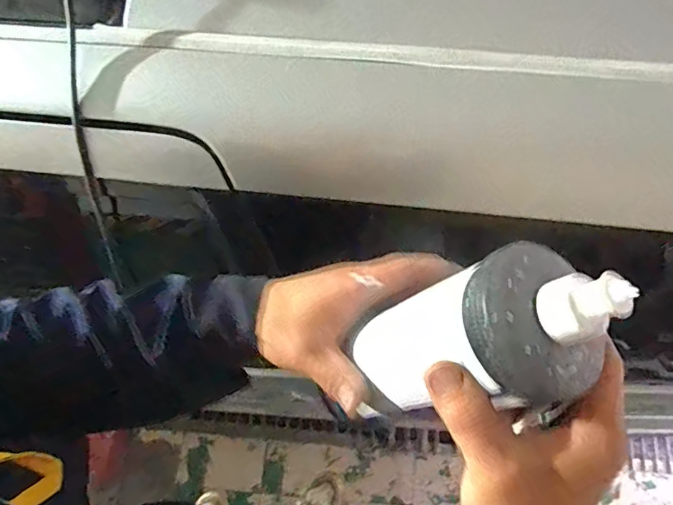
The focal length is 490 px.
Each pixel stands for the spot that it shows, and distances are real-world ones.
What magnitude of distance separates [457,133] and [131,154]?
41.3cm

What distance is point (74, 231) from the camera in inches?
26.18

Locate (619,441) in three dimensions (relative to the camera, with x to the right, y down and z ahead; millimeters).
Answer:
(148, 99, 251)

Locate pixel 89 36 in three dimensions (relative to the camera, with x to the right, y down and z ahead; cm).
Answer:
(-27.5, -24.2, 56.7)

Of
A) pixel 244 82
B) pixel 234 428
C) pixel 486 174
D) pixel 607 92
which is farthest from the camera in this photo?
pixel 234 428

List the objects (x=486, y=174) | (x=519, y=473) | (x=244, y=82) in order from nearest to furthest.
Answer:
1. (x=519, y=473)
2. (x=244, y=82)
3. (x=486, y=174)

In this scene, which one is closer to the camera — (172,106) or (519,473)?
(519,473)

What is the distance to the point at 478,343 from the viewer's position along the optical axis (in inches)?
9.31

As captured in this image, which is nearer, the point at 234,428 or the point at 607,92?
the point at 607,92

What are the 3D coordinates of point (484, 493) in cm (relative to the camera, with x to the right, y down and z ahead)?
(7.5, 12.2, 24.7)

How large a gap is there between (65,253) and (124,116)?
0.760 ft

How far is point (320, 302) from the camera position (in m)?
0.363

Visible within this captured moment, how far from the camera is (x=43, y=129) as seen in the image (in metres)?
0.575

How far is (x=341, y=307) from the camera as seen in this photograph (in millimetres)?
363

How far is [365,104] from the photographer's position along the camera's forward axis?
61.7 cm

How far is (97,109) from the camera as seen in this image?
562 millimetres

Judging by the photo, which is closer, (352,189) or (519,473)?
(519,473)

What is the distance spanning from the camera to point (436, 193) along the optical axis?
724 millimetres

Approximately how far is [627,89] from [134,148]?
2.004 ft

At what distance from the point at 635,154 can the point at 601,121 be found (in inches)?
2.77

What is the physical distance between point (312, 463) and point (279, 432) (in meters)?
0.190

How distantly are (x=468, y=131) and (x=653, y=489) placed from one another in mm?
2088

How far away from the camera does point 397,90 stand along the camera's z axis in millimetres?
611
